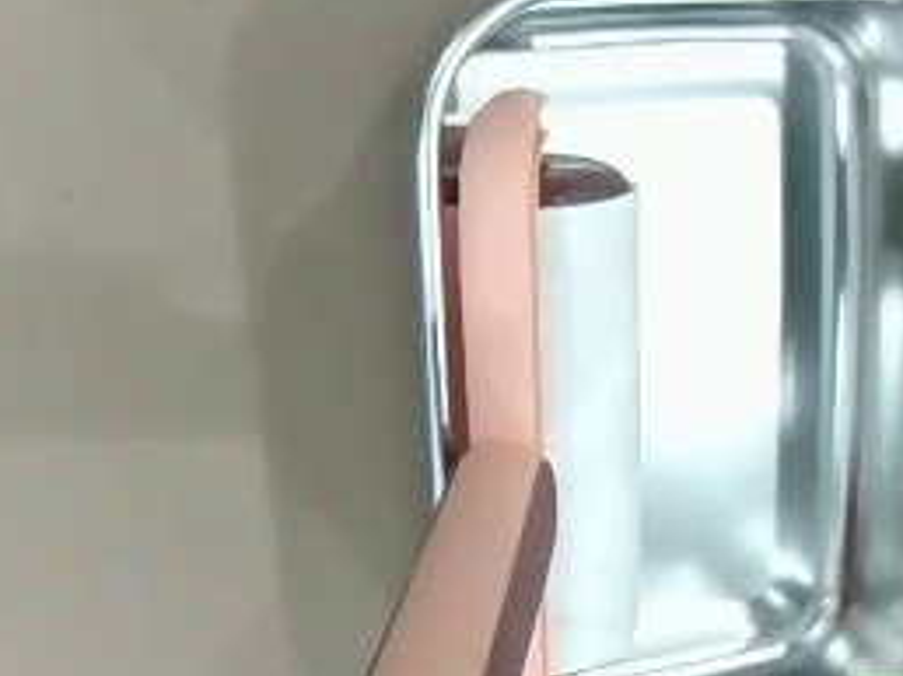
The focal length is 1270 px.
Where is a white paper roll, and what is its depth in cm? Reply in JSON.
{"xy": [586, 225], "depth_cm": 23.3}
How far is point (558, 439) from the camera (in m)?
0.243
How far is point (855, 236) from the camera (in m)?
0.297
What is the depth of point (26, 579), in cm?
27.5
